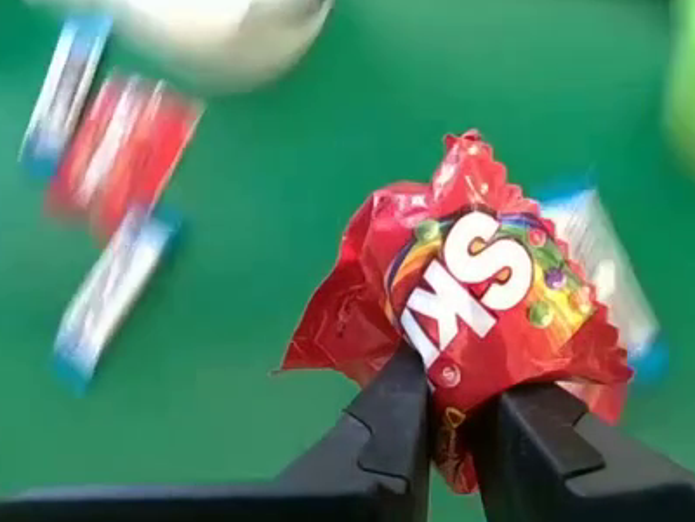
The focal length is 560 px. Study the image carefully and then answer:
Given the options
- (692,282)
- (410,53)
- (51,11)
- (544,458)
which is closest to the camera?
(544,458)

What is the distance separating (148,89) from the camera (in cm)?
34.8

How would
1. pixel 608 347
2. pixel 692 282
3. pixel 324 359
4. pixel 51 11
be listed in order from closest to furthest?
pixel 608 347, pixel 324 359, pixel 692 282, pixel 51 11

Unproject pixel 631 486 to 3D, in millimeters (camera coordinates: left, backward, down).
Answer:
(-28, -54, 23)

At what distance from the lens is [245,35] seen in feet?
0.972

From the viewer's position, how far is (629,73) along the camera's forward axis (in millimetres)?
275

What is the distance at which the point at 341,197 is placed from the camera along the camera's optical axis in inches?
11.87

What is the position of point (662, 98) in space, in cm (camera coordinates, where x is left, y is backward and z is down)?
(-15.8, -26.8, -8.1)

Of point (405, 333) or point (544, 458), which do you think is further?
point (405, 333)

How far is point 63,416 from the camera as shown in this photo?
31.3 cm

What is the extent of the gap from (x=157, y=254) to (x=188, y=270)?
18 mm

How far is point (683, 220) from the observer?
25.2 centimetres

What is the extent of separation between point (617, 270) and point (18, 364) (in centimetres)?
32.0

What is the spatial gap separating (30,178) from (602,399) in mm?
358

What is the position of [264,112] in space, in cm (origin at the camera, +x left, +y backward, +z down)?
(4.6, -32.6, -8.4)

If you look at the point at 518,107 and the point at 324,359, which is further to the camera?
the point at 518,107

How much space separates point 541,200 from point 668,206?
0.196 ft

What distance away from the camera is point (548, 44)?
0.954 ft

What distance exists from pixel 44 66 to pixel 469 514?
36.4 cm

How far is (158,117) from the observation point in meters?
0.340

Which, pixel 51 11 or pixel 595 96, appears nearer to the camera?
pixel 595 96

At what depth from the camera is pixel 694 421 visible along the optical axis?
9.13 inches

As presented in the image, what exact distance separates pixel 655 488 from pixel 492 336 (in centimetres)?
4.4
